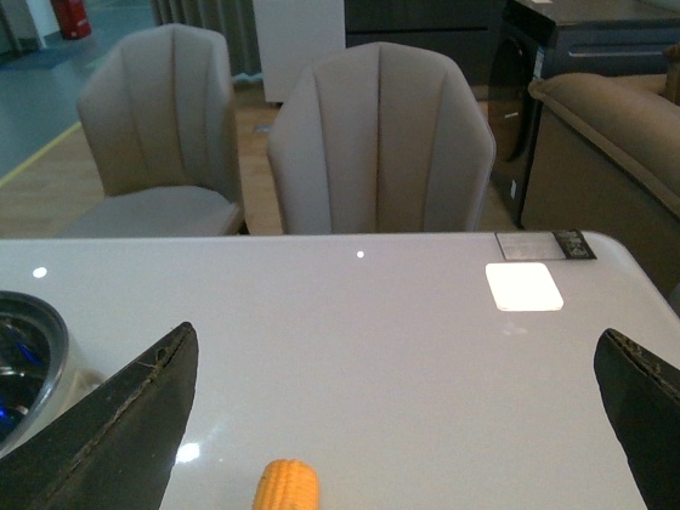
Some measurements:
Lining the jaws up with the corn requires a translation of 2.5 in left and 11.2 in down.
Only counting the approach direction, the corn is forward of the fingertip plane by 5.7 in.
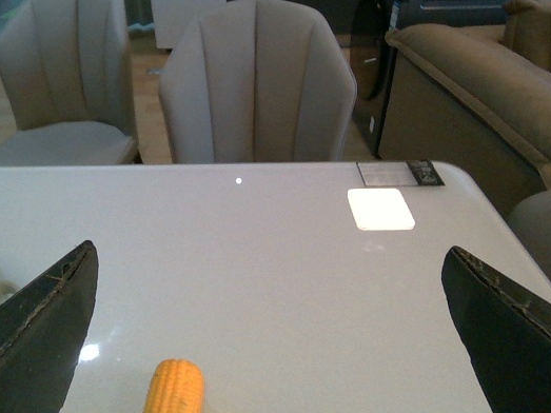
Lining the jaws up with the corn requires a translation of 2.5 in left and 11.2 in down.
Only counting the approach direction, the corn is forward of the fingertip plane by 5.7 in.
